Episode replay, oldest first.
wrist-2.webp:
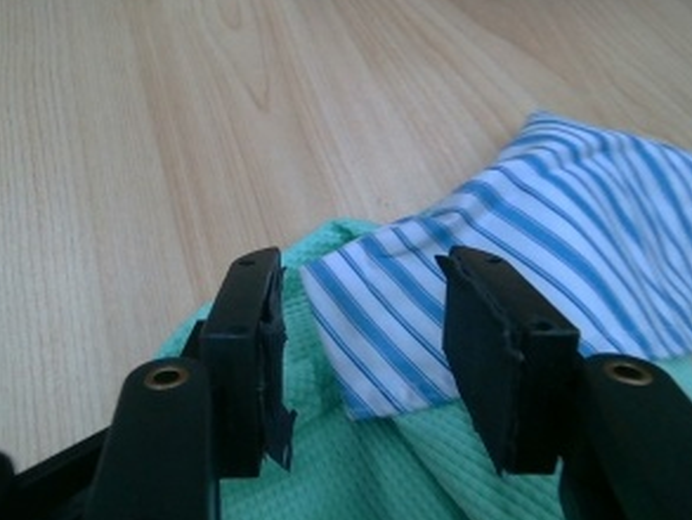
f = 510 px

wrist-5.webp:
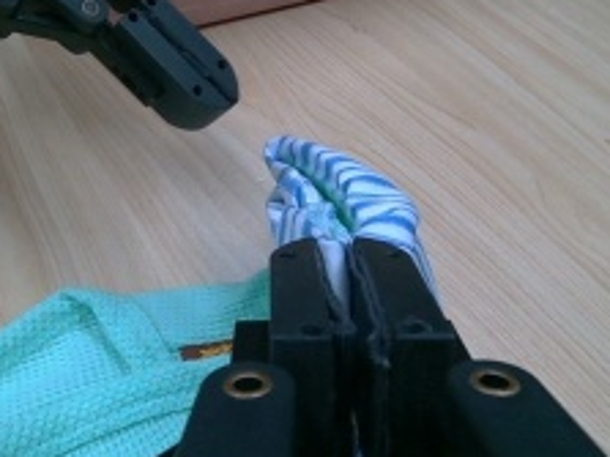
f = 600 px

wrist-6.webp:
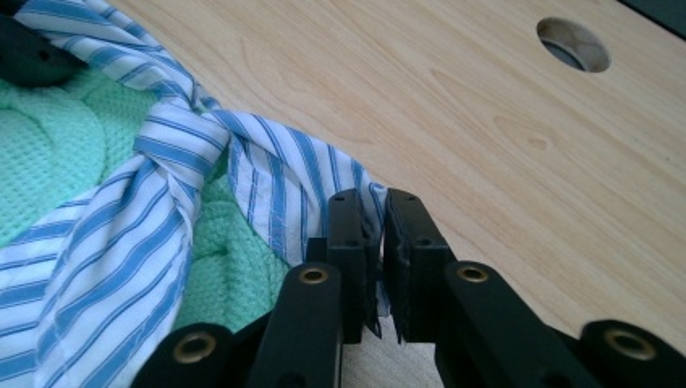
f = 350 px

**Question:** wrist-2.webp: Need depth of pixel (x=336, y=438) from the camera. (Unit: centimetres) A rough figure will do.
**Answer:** 12 cm

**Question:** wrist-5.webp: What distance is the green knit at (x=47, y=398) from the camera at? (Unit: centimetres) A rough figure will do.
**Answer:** 18 cm

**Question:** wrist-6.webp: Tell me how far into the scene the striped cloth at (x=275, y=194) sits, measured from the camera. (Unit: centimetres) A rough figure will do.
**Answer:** 10 cm

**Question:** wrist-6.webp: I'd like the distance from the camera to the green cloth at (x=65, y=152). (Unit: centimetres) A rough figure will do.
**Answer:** 11 cm

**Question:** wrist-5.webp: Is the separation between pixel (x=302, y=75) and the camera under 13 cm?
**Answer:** No

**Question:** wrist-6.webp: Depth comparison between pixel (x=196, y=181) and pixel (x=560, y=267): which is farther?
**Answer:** Pixel (x=560, y=267)

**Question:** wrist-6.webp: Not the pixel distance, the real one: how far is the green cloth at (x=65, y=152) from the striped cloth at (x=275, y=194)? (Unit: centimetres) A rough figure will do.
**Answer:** 7 cm

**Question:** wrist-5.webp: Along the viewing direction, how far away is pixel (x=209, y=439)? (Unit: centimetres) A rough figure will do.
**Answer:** 6 cm

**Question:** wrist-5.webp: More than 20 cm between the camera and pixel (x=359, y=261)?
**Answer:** No

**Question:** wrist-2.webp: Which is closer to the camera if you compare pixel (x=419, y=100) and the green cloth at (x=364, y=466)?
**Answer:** The green cloth at (x=364, y=466)

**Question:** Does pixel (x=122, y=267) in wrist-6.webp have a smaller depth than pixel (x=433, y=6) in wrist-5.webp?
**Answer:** Yes

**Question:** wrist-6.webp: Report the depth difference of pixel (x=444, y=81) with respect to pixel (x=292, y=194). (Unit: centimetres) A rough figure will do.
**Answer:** 8 cm

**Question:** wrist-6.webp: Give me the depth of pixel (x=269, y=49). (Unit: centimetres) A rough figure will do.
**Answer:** 16 cm

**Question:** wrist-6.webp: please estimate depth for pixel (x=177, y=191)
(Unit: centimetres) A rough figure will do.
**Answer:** 8 cm

